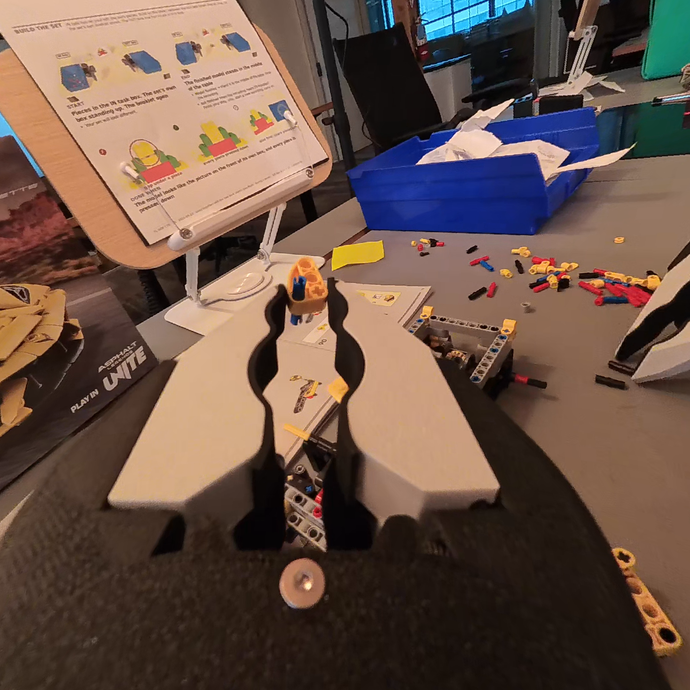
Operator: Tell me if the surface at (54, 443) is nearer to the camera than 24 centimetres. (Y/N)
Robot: N
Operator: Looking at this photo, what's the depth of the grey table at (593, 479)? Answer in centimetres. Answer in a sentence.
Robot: The grey table at (593, 479) has a depth from the camera of 23.1 centimetres.
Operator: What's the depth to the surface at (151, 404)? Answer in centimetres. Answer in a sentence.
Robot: Looking through the camera, the surface at (151, 404) is about 7.9 centimetres away.
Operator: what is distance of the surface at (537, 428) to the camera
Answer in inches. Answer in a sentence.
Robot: The estimated depth of the surface at (537, 428) from the camera is 10.4 inches.
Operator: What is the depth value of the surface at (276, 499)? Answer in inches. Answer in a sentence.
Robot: The surface at (276, 499) sits 9.3 inches from the camera.
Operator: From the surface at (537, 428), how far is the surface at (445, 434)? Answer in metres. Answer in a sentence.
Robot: The actual distance between the surface at (537, 428) and the surface at (445, 434) is close to 0.217 metres.
